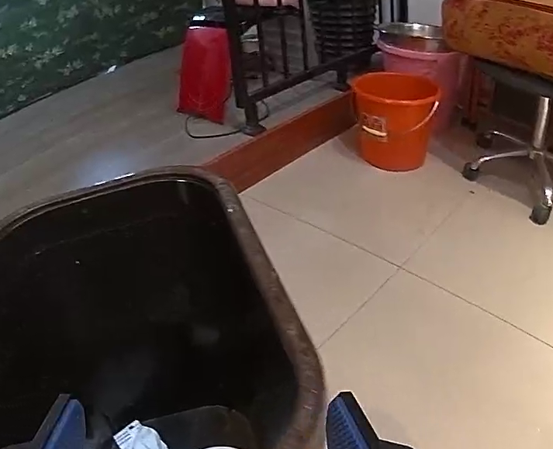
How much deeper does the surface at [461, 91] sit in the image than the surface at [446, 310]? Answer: approximately 0.69 m
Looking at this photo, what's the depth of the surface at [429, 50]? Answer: approximately 1.59 m
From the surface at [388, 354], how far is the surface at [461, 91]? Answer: approximately 1.21 m
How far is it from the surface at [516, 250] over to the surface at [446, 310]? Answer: approximately 0.33 m
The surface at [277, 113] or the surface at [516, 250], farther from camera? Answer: the surface at [277, 113]
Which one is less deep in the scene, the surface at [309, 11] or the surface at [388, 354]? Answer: the surface at [388, 354]
